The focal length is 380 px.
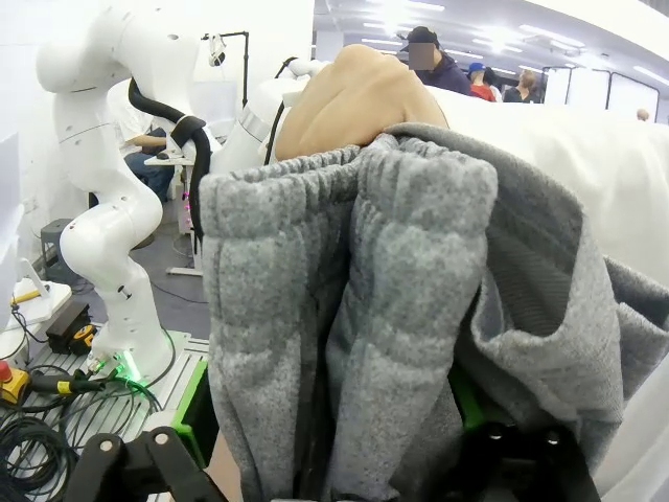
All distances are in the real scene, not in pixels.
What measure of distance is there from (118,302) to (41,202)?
2.689 m

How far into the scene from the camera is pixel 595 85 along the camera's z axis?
392.4 centimetres

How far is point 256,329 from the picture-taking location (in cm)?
7.8

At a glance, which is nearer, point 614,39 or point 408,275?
point 408,275

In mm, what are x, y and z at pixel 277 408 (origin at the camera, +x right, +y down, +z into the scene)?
(-13, 34, 82)

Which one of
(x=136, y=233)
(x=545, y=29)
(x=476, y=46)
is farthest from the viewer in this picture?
(x=476, y=46)

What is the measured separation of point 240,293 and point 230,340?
0.012 m

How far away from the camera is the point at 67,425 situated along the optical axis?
578 mm

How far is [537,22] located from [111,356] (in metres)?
5.187

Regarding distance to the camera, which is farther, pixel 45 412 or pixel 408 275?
pixel 45 412

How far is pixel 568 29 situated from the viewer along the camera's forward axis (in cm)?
332.2

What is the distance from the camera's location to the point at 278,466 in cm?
8.9

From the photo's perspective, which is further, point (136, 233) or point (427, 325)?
point (136, 233)

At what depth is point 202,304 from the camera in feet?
7.421

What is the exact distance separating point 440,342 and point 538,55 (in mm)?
6488

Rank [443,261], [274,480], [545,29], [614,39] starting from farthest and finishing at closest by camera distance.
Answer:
[545,29]
[614,39]
[274,480]
[443,261]

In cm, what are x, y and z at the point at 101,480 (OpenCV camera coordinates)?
(-5.9, 5.5, 7.1)

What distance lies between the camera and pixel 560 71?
4.576 meters

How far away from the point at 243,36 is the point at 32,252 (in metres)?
2.292

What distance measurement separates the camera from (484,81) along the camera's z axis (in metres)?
3.441

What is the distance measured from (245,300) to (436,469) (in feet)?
0.243

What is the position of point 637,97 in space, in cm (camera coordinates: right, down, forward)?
(392.9, -214.3, 343.2)

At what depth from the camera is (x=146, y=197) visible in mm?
664
